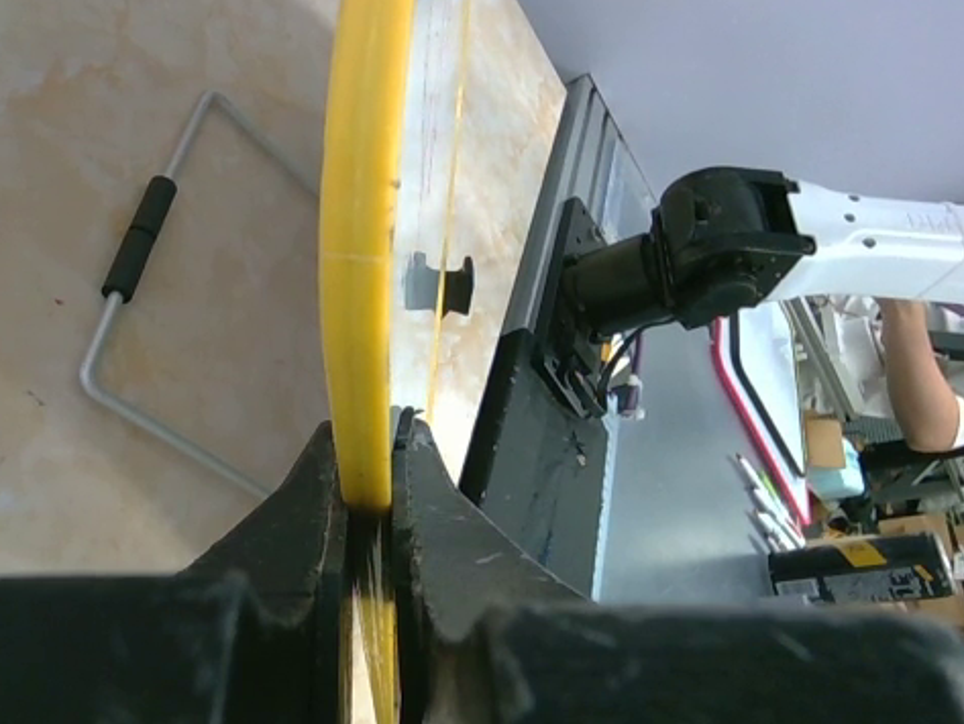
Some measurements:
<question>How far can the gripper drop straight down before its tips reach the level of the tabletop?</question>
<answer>12.5 centimetres</answer>
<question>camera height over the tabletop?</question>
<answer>21.6 centimetres</answer>
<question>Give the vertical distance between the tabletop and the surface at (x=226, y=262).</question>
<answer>0.0 centimetres</answer>
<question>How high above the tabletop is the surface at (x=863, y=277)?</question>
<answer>18.0 centimetres</answer>
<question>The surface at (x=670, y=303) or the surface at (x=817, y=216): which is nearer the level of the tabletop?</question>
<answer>The surface at (x=670, y=303)</answer>
